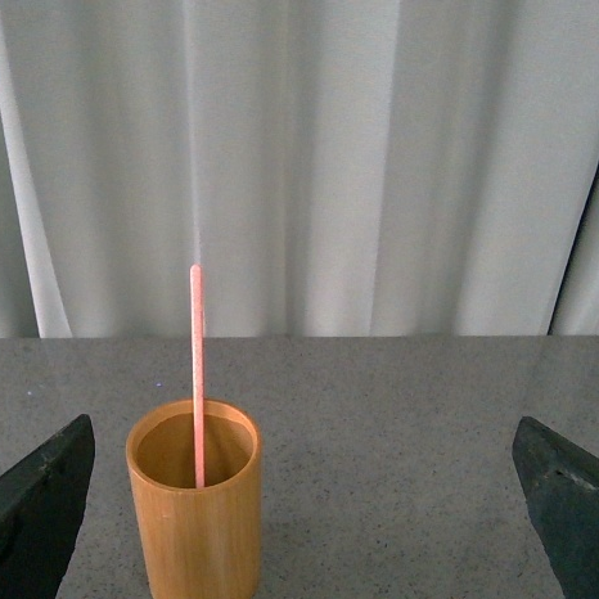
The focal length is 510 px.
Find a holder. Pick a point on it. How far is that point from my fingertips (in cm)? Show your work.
Where the fingertips would meet: pixel (290, 430), depth ≈ 10.0 cm
Holder: pixel (196, 508), depth ≈ 28.4 cm
Ahead = object depth - fingertip depth = 28.4 - 10.0 = 18.4 cm
Right of the fingertips ≈ -3.8 cm
Down from the fingertips ≈ 8.5 cm
Straight-line distance = sqrt(ahead^2 + right^2 + down^2) = sqrt(18.4^2 + (-3.8)^2 + 8.5^2) = 20.6 cm
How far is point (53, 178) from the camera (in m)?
0.544
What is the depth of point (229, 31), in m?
0.478
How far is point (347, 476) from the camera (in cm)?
45.4
